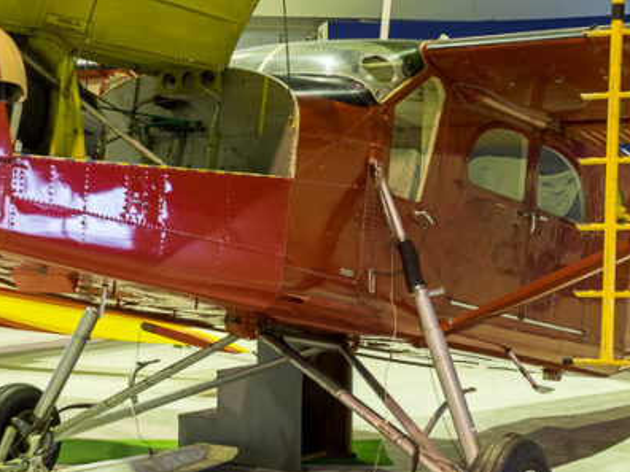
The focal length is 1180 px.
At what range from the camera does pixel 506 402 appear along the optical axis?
1080 cm

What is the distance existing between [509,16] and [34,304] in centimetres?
918

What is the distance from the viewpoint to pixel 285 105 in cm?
578

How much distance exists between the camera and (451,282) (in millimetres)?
6130

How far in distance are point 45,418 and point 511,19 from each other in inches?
479

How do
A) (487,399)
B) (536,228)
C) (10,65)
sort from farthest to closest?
(487,399)
(536,228)
(10,65)

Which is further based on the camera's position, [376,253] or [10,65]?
[376,253]

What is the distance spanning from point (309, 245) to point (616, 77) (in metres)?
1.57

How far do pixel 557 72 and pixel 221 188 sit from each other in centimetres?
210

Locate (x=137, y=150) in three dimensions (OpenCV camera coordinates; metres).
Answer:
(-0.82, -0.40, 5.43)

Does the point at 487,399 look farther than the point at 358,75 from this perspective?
Yes

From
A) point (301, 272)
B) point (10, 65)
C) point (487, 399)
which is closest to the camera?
point (10, 65)

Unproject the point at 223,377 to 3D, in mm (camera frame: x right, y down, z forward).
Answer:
(-497, 763, 6431)

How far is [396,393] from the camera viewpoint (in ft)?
36.5

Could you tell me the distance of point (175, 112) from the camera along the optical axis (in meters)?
5.98

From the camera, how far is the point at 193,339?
29.2 feet

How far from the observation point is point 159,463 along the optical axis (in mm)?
7193

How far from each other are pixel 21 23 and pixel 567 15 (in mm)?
13593

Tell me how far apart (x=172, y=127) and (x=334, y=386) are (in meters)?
1.55

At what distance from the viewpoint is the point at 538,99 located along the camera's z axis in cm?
654

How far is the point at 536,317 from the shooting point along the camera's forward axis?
6825 millimetres

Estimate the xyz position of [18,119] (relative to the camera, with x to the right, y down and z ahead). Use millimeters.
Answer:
(-1174, -460, 4614)

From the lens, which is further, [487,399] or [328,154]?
[487,399]
